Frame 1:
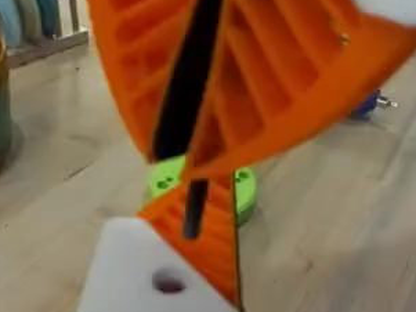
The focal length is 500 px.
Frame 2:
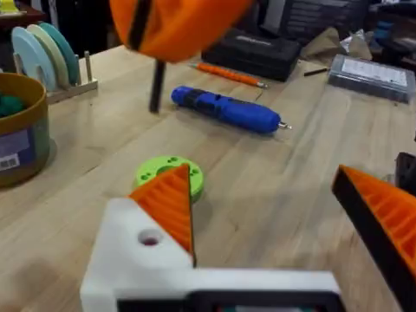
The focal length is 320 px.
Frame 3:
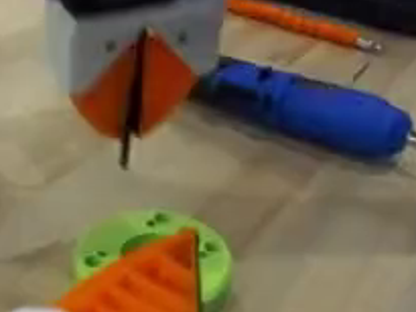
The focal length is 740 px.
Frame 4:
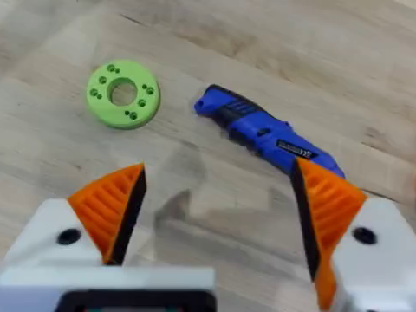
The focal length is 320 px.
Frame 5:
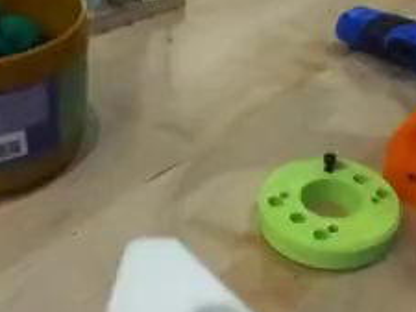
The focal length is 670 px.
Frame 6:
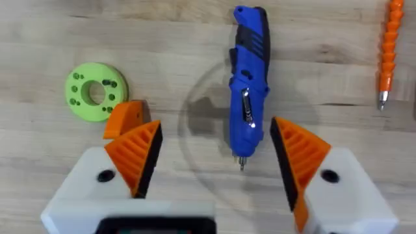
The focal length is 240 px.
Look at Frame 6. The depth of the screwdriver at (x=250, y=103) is 31.4 cm.
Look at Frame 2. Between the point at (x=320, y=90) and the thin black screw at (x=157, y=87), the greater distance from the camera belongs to the point at (x=320, y=90).
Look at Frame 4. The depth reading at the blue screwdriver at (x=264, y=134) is 37.4 cm.
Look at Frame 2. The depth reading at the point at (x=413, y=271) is 13.8 cm.
